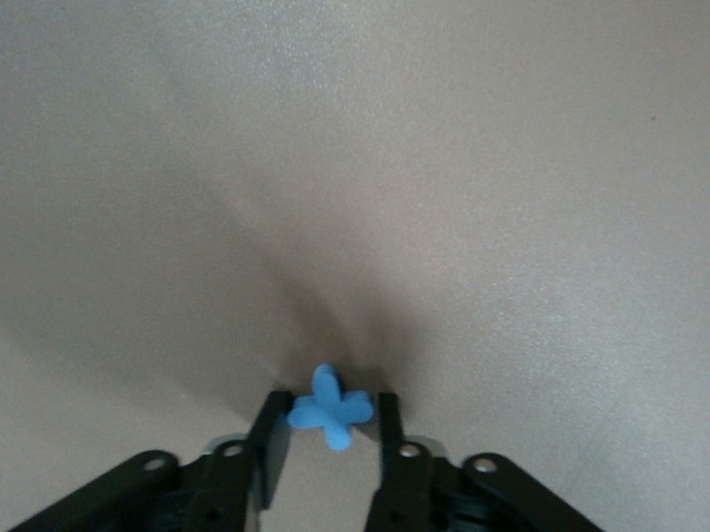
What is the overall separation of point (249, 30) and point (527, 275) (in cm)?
12.0

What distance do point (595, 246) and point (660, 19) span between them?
0.232 ft

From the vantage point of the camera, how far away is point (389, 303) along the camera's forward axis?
149 millimetres

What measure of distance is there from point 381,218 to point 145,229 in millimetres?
80

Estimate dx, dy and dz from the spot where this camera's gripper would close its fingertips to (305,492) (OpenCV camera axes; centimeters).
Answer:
(-1.0, 2.3, 0.0)

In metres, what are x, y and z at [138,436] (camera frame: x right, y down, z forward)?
(-0.083, 0.062, 0.161)

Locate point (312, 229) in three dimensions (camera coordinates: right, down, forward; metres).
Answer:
(-0.016, -0.014, 0.145)

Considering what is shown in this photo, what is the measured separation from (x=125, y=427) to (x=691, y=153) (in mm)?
219

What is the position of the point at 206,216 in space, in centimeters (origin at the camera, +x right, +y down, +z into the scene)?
(-5.1, -1.8, 14.4)

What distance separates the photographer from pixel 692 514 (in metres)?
0.163

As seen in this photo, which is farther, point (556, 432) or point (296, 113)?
point (556, 432)

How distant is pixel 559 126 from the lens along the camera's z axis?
0.137m

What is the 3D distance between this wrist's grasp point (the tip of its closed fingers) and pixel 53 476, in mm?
109

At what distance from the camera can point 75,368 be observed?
15.6cm

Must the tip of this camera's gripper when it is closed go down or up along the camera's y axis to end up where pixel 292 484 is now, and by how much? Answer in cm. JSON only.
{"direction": "down", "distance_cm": 2.0}

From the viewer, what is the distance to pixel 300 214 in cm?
14.4

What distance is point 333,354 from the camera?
15.3cm

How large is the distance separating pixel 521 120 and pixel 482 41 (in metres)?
0.027

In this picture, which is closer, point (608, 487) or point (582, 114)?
point (582, 114)

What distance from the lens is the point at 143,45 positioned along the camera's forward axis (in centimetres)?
13.4

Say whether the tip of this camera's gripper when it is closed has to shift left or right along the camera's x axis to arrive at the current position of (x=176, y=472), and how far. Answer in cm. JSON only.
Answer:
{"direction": "left", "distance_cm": 3.7}

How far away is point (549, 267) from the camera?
0.478 ft

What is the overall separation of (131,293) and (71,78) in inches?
2.83

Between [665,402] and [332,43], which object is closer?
[332,43]

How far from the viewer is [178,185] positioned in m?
0.143
